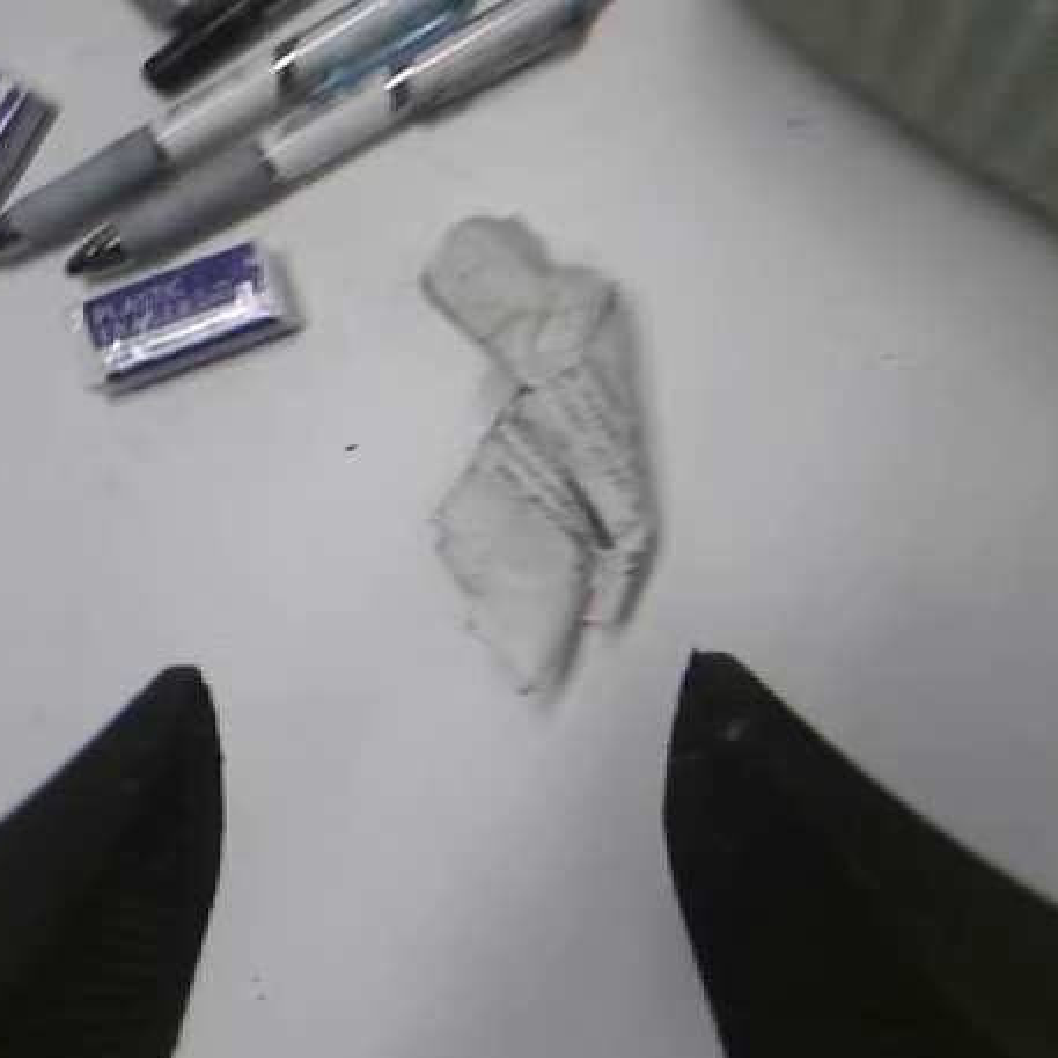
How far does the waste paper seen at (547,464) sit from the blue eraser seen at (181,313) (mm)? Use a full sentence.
The blue eraser seen at (181,313) and the waste paper seen at (547,464) sit about 88 mm from each other.
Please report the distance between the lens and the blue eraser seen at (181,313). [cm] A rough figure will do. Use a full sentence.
The range from the camera to the blue eraser seen at (181,313) is 25 cm.
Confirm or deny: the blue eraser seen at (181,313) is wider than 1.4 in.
no
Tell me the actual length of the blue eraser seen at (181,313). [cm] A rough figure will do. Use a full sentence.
Measured end to end, the blue eraser seen at (181,313) is approximately 5 cm.
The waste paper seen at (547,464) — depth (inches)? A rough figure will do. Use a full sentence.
The camera sees the waste paper seen at (547,464) at a depth of 9 in.
